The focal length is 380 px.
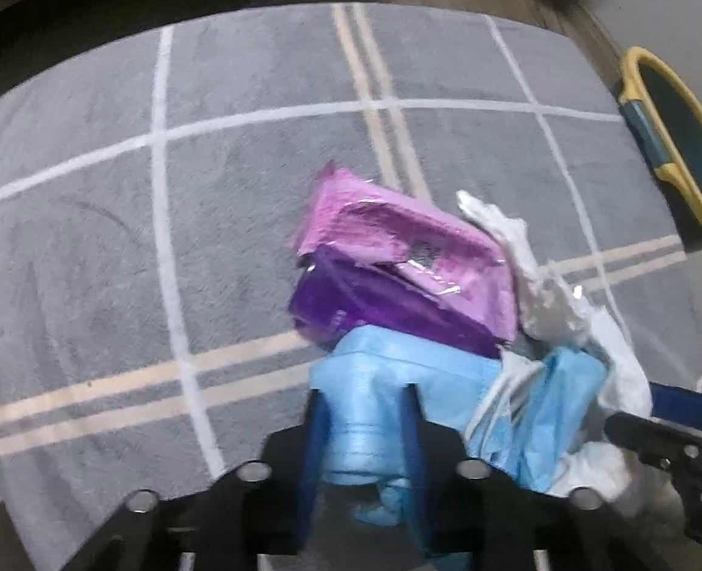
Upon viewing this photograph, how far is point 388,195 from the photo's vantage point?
0.162 meters

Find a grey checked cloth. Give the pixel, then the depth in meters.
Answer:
(79,245), 0.146 meters

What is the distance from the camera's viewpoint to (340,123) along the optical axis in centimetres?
19.1

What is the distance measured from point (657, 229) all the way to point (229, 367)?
12.72 inches

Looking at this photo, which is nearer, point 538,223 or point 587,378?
point 587,378

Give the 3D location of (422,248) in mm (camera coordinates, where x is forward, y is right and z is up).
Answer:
(168, 32, 17)

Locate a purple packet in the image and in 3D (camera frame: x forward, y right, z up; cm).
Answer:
(383, 306), at (14.5, 1.3, -0.8)

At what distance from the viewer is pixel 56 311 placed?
0.136 metres

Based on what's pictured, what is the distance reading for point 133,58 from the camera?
174 millimetres

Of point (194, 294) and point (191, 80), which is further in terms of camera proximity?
point (191, 80)

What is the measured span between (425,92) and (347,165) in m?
0.080

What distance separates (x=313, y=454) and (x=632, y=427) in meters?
0.145

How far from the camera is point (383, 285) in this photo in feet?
0.481

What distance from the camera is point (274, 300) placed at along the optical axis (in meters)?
0.162

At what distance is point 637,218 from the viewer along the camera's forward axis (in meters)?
0.227

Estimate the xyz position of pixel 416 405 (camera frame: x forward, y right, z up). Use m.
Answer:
(0.106, 0.019, -0.036)

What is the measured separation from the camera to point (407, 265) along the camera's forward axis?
0.561 feet

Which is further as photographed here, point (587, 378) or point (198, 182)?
point (198, 182)

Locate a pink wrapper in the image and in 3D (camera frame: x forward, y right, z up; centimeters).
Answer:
(408,245), at (16.8, 2.6, 1.8)

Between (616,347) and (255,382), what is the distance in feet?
0.575
